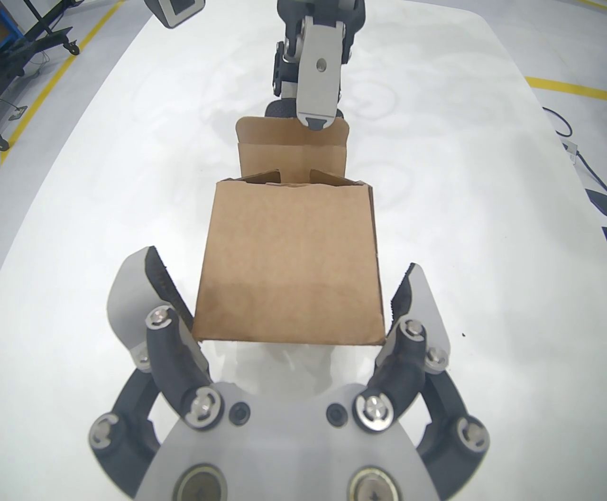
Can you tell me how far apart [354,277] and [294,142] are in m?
0.10

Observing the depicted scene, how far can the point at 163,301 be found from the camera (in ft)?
0.29

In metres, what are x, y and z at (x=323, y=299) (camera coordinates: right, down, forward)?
(0.014, 0.019, 0.097)

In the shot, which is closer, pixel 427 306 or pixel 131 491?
pixel 131 491

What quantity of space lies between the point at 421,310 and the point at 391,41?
41.0 cm

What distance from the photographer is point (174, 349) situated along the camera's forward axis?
7.1 cm

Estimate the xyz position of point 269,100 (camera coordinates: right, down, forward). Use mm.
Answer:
(-24, -181, 263)

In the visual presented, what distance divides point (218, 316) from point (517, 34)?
256.3 cm

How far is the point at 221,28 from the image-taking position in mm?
331

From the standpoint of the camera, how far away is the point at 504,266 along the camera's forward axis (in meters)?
0.18

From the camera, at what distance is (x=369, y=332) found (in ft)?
0.31

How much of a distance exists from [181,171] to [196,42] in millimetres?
251

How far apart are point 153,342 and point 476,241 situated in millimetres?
241

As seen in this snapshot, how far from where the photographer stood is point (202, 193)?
216 millimetres

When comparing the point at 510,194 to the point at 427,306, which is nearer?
the point at 427,306

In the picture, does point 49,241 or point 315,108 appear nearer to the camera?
point 315,108

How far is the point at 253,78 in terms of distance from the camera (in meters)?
0.28

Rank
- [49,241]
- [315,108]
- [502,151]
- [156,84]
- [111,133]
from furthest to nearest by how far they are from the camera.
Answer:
[156,84] → [111,133] → [502,151] → [49,241] → [315,108]

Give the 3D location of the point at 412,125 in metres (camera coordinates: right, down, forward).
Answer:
(0.136, -0.143, 0.244)

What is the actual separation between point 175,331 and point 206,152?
0.21 metres

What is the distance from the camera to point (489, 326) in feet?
0.54

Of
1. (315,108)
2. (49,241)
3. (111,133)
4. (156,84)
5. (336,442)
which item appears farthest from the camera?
(156,84)

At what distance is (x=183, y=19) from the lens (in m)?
0.14
